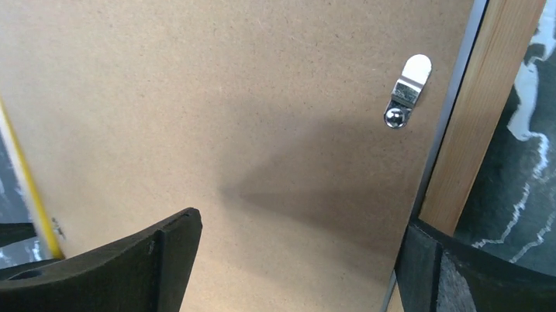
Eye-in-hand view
Is the small metal clip positioned less than 12 cm from the arm's fingertips? (yes/no)
Yes.
